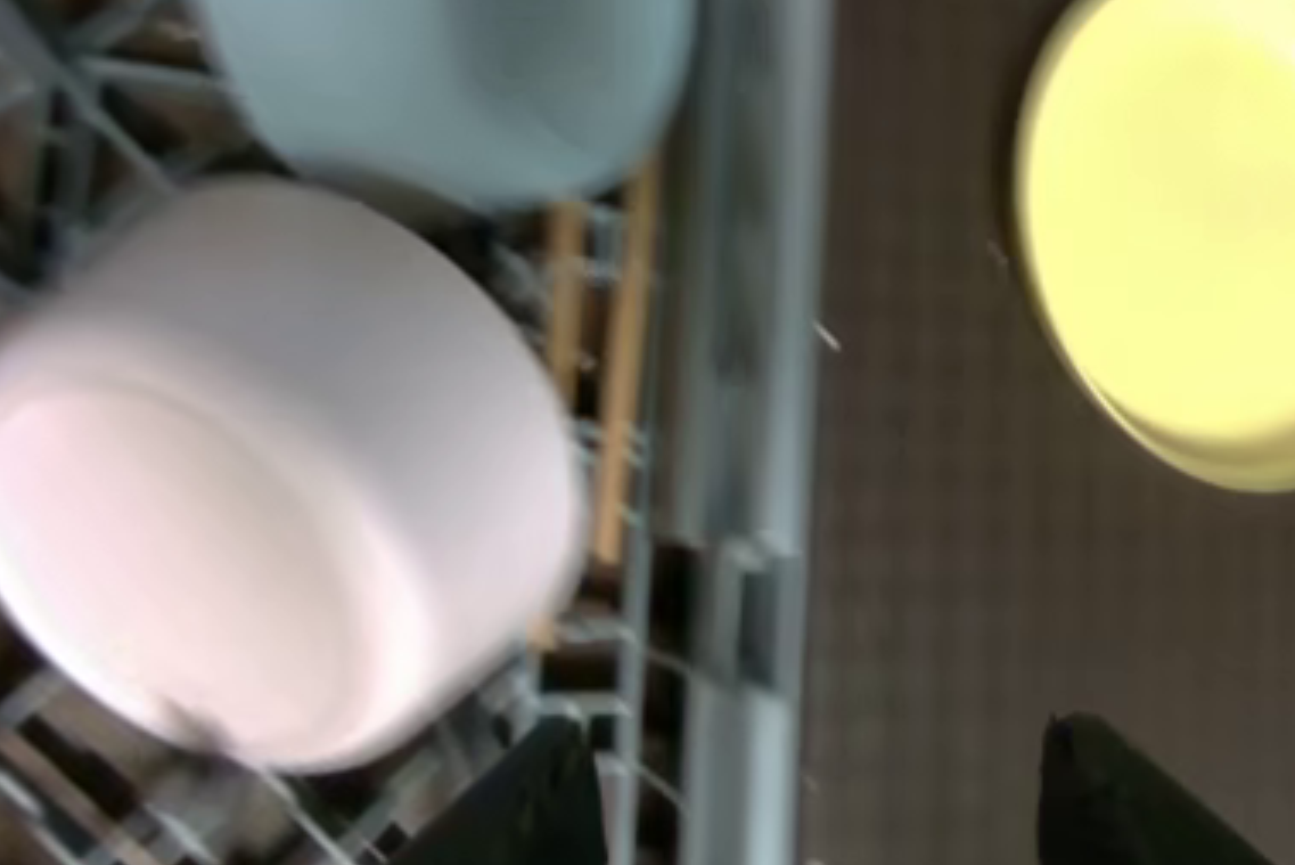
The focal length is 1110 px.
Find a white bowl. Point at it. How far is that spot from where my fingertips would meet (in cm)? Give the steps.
Where the fingertips would meet: at (796, 775), depth: about 9.5 cm
White bowl: at (264, 487), depth: about 18.0 cm
Ahead = object depth - fingertip depth = 18.0 - 9.5 = 8.5 cm
Right of the fingertips: about -8.8 cm
Down from the fingertips: about -1.7 cm
Straight-line distance = sqrt(ahead^2 + right^2 + down^2) = sqrt(8.5^2 + (-8.8)^2 + (-1.7)^2) = 12.4 cm
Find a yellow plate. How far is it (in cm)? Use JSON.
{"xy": [1228, 203], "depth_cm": 40.2}
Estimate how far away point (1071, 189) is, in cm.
37.6
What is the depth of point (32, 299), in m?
0.259
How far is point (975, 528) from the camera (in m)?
0.356
